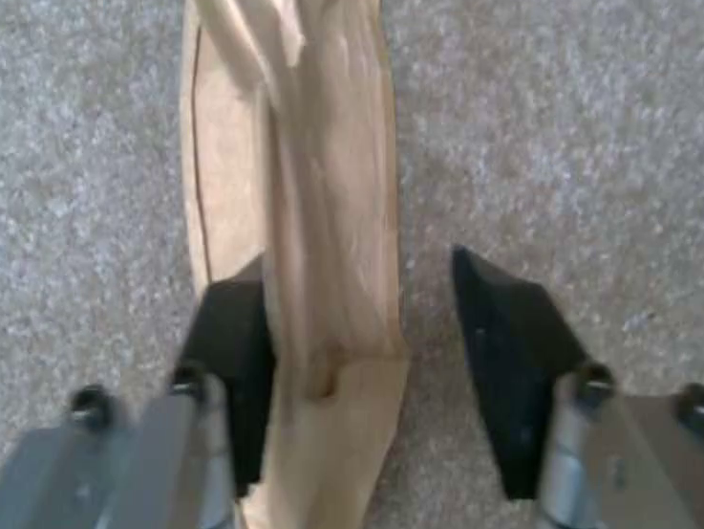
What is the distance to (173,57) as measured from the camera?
0.18 meters

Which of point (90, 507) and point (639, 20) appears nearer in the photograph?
point (90, 507)

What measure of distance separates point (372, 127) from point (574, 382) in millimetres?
96

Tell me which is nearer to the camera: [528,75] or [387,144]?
[387,144]

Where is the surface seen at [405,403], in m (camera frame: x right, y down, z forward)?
(0.021, 0.041, 0.182)

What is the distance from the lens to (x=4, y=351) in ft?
0.54

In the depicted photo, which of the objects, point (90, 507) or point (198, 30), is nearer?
point (90, 507)

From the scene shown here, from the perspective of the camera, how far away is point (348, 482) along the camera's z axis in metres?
0.14

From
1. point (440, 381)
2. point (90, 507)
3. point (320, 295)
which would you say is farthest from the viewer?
point (440, 381)

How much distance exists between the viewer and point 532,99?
0.20 m

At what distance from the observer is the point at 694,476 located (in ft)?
0.23

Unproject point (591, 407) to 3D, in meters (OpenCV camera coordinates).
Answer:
(0.044, 0.020, 0.087)

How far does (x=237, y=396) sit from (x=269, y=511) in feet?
0.17

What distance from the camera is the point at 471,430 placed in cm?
18.6

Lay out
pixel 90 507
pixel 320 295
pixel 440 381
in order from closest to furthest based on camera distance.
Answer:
1. pixel 90 507
2. pixel 320 295
3. pixel 440 381

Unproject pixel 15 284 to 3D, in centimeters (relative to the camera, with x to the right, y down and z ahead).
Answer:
(-12.5, 0.6, 16.6)

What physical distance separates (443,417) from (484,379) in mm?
71

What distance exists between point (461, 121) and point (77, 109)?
0.15 m

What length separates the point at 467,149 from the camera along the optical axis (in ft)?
0.65

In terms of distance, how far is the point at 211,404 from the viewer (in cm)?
8.4

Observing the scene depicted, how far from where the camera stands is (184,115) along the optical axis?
0.18 metres

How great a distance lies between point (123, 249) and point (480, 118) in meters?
0.15

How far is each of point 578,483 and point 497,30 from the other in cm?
15.7
